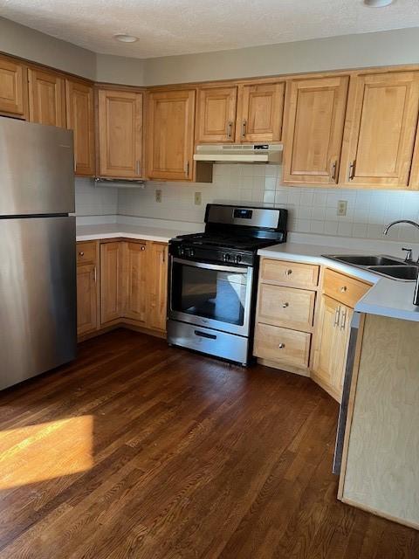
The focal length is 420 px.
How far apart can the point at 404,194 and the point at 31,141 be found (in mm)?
2507

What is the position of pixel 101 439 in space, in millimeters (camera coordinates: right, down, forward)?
(-567, 842, 2223)

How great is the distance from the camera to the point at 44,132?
102 inches

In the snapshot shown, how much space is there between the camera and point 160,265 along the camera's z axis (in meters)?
3.56

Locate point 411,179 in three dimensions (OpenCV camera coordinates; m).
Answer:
(1.31, -0.65, 2.74)

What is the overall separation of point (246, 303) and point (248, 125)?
4.50ft

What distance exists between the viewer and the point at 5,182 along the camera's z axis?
2.41m

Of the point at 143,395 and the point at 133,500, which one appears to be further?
the point at 143,395

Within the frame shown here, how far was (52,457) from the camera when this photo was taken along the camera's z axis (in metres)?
2.07

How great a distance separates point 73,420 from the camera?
7.86 feet

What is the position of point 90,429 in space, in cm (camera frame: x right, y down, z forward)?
(-65, 82, 232)

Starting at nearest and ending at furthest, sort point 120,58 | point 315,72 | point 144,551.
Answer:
point 144,551 < point 315,72 < point 120,58

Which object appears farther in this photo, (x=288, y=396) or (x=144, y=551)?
(x=288, y=396)

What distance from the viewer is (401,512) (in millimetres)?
1758

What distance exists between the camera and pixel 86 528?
5.39 feet

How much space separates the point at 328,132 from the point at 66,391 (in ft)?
8.18

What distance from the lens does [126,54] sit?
3.54m

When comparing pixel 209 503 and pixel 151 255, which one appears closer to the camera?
pixel 209 503

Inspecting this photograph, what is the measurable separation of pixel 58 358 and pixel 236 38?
2586mm

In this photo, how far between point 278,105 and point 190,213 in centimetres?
128

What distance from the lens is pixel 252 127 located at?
3.24m

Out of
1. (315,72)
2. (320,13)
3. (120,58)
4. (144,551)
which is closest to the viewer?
(144,551)

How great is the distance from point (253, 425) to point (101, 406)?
92cm
